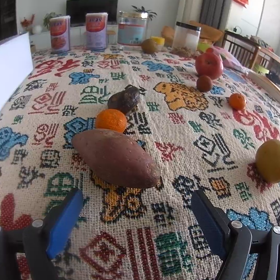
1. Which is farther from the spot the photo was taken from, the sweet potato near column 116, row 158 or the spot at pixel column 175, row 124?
I think the spot at pixel column 175, row 124.
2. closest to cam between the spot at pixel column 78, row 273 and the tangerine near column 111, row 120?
The spot at pixel column 78, row 273.
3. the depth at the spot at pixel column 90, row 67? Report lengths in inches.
It's 12.0 inches away.
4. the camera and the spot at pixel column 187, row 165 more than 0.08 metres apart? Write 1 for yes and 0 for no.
1
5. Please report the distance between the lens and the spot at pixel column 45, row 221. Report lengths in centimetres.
The camera is 6.6 centimetres from the spot at pixel column 45, row 221.
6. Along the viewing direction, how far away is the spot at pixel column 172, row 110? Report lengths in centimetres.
About 21.4 centimetres from the camera.
